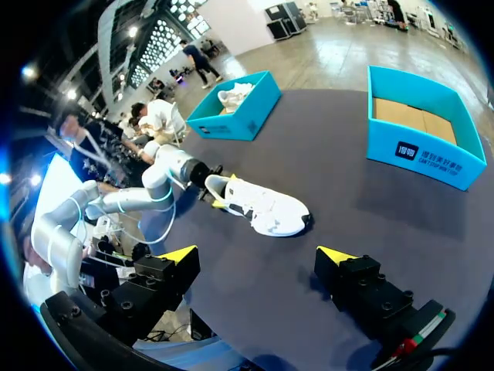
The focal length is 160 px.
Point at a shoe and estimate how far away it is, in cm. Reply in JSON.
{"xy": [275, 214], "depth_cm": 35.6}
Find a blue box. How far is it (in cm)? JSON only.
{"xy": [241, 125], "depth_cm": 53.8}
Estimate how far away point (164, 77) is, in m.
5.104
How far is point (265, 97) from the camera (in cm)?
58.4
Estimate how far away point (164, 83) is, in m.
5.239
